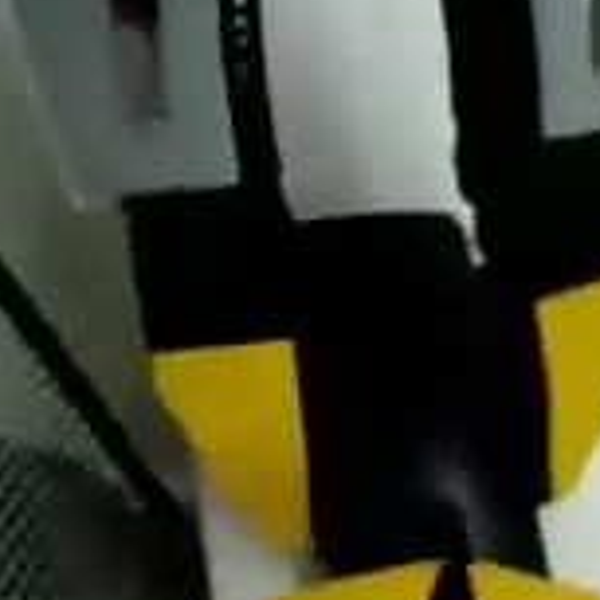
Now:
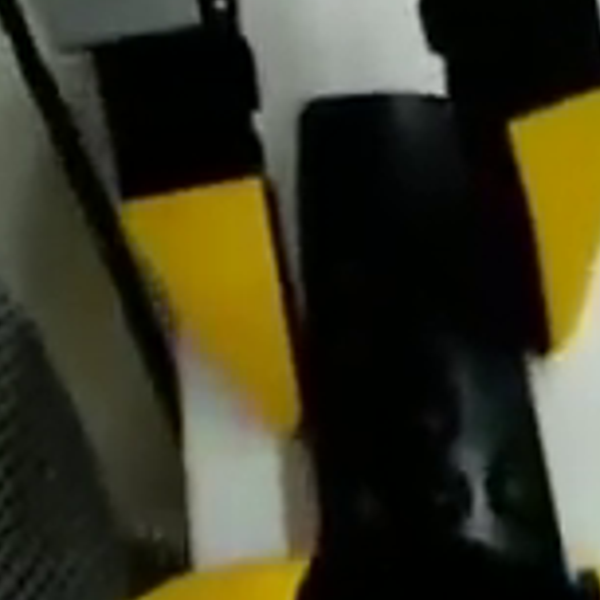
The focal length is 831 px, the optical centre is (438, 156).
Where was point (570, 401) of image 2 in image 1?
[574, 508]
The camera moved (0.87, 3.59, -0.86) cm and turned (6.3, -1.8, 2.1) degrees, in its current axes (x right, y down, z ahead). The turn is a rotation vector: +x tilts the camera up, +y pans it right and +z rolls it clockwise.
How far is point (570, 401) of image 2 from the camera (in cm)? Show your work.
In image 1: (574, 508)
Lens distortion: too large to triangulate
Estimated depth ≈ 14.3 cm
